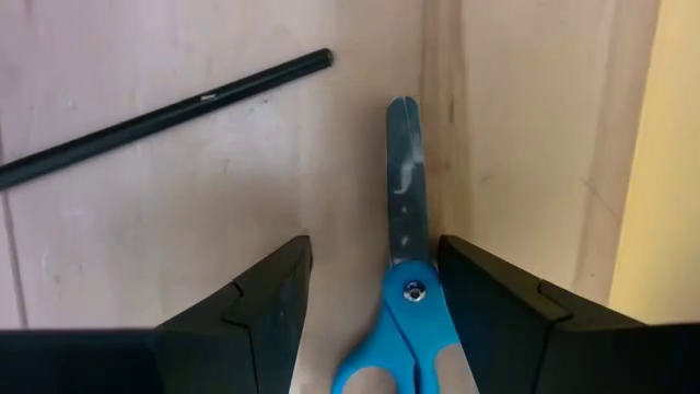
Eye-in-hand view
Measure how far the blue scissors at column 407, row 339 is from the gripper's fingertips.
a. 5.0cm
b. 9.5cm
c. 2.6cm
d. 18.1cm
c

